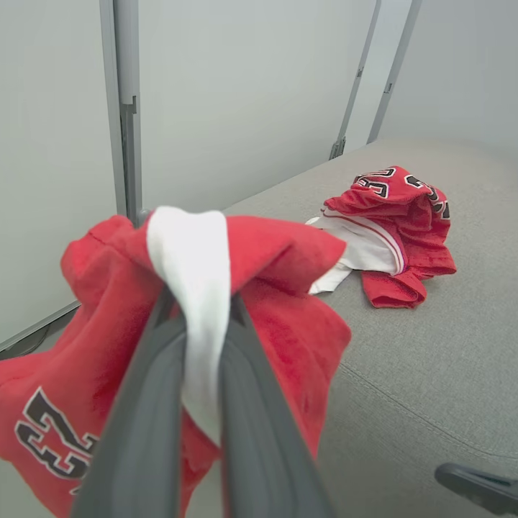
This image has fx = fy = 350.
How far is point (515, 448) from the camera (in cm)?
32.3
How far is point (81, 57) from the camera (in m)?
0.58
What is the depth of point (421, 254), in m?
0.47
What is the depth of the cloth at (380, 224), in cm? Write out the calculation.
Actual span ≈ 17.3 cm
Endpoints: (378, 171), (384, 306)
Span in the image = √((384 - 378)² + (306 - 171)²) = 135 px
Distance = focal length · actual span / span in the image = 350 · 17.3 / 135 = 44.9 cm
